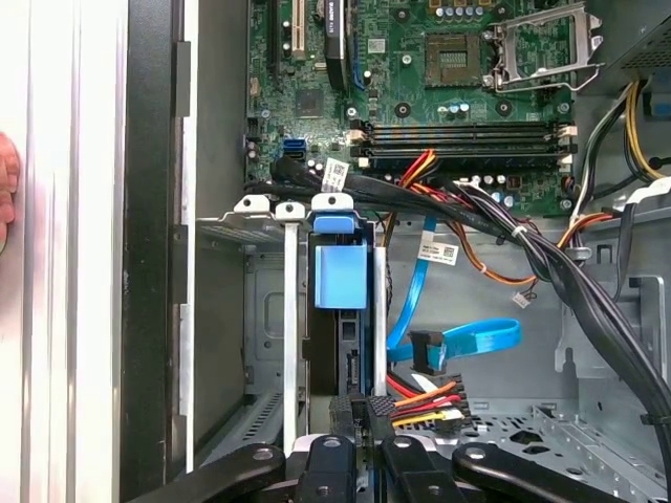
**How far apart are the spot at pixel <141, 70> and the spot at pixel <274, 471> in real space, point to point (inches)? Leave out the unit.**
6.1

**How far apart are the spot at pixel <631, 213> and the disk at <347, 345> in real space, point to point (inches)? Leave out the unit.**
7.1

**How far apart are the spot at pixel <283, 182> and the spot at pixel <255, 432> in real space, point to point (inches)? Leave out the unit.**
6.1

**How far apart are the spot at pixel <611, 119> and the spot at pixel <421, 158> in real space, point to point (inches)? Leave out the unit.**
6.2

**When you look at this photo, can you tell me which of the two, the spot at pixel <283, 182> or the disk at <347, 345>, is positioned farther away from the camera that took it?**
spot at pixel <283, 182>

